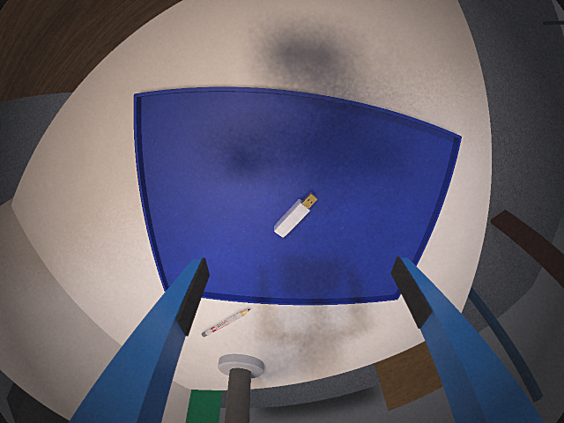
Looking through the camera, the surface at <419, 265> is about 24.8 centimetres away.
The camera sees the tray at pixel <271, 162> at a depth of 18.0 centimetres.
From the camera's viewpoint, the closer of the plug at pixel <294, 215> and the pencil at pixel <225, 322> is the plug.
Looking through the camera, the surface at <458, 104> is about 15.6 centimetres away.
